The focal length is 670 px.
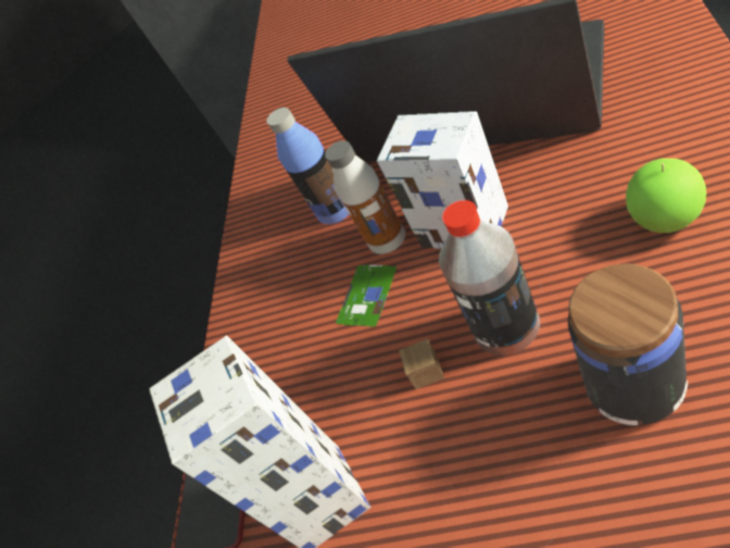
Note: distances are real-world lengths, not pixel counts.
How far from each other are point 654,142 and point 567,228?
153 millimetres

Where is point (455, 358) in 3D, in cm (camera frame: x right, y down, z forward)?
(9.4, 8.7, 68.9)

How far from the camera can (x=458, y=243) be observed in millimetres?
573

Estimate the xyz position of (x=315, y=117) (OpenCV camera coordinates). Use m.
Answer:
(-0.078, -0.246, 1.060)

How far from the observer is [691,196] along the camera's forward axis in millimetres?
631

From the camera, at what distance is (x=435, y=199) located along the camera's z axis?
0.717m

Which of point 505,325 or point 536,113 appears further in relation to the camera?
point 536,113

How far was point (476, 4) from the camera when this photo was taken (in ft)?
3.553

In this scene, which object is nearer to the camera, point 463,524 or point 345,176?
point 463,524

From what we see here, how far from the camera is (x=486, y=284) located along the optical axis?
0.581 metres

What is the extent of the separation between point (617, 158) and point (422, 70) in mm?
250

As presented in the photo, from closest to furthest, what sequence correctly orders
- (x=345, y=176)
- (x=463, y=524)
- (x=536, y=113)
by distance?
(x=463, y=524) < (x=345, y=176) < (x=536, y=113)

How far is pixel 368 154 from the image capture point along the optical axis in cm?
92.4

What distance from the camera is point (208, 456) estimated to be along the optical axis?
1.583ft

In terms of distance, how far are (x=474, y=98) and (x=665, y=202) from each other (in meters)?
0.262

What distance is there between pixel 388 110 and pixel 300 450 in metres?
0.464

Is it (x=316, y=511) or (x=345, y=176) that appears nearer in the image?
(x=316, y=511)

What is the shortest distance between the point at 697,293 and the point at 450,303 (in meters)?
0.250

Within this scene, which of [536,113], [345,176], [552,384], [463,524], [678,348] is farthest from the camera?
[536,113]

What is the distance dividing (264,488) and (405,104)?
0.487 m

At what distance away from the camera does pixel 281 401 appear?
0.561m

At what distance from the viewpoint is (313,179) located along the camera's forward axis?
32.76 inches

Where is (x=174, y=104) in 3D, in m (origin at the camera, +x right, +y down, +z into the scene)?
(-0.766, -0.680, 2.732)
